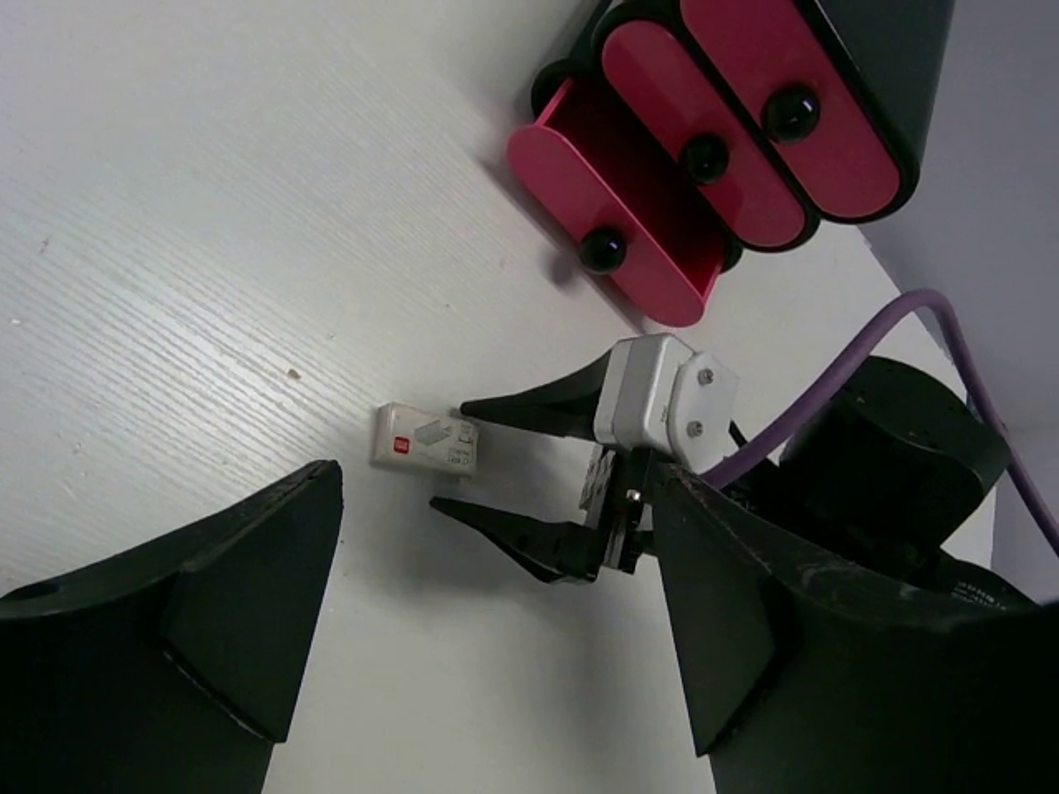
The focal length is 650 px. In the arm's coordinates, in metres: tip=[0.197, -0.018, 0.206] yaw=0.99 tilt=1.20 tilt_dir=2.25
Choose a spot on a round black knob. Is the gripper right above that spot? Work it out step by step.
Round black knob: pixel (791, 108)
Where the gripper would land: (244, 505)
Offset right in the picture ≈ 0.213 m
Offset up in the picture ≈ 0.210 m
Picture right, in the arm's axes = (cos(yaw), sin(yaw)) = (cos(0.99), sin(0.99)) = (0.549, 0.836)
Picture up, in the arm's axes = (-sin(yaw), cos(yaw)) = (-0.836, 0.549)
Move = offset right · picture right + offset up · picture up = 0.213 · (0.549, 0.836) + 0.210 · (-0.836, 0.549) = (-0.059, 0.293) m
Goal = tip + move = (0.197, -0.018) + (-0.059, 0.293) = (0.138, 0.275) m
Distance to move = √((-0.059)² + 0.293²) = 0.299 m
Lined up (within 0.02 m)? 0.299 ≥ 0.02, so no
